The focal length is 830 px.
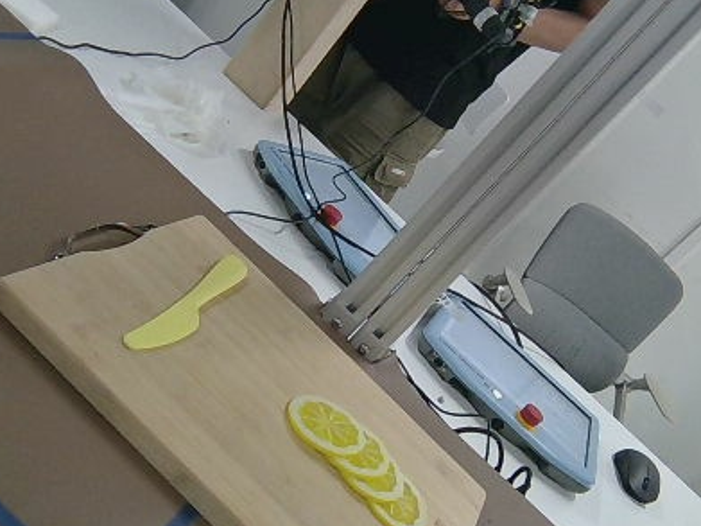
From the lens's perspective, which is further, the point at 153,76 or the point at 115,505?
the point at 153,76

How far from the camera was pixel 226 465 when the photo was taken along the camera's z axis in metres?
0.484

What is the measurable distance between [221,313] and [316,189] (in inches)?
23.37

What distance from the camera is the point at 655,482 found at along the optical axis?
3.966 feet

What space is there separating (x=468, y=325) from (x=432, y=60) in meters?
0.646

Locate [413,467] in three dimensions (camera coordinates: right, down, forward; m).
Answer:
(0.047, 0.153, 0.615)

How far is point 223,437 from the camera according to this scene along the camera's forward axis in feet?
1.639

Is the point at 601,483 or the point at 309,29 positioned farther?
the point at 309,29

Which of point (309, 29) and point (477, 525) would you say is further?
point (309, 29)

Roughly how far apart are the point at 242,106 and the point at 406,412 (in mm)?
761

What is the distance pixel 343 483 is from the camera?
542mm

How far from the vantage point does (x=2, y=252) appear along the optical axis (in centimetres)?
52.5

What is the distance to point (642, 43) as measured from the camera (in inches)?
23.72

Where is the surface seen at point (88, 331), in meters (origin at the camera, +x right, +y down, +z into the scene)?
(-0.154, 0.040, 0.493)

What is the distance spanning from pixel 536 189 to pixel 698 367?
2.163 m

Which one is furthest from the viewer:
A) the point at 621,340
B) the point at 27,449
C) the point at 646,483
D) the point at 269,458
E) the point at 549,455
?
the point at 621,340

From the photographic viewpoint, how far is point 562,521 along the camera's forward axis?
3.233ft

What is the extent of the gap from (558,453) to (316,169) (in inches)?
20.84

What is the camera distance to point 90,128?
28.10 inches

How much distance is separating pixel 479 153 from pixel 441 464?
0.808 feet

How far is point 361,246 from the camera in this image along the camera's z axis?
1.123 meters

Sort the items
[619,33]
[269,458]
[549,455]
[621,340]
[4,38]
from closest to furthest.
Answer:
[269,458] → [619,33] → [4,38] → [549,455] → [621,340]

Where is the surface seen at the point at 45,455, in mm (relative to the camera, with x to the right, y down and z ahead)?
(-157, 99, 429)
